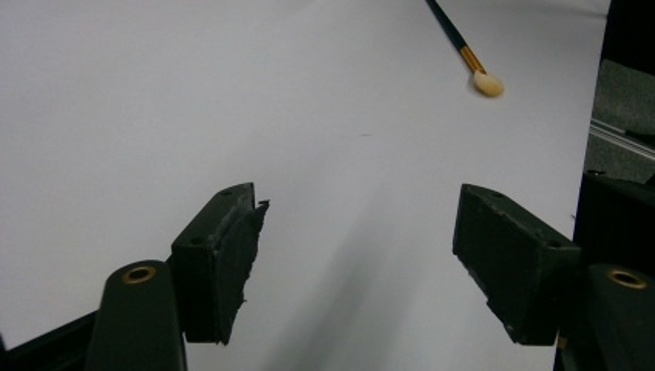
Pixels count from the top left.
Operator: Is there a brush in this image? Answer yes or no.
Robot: yes
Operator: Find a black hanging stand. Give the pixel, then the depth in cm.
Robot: no black hanging stand in this image
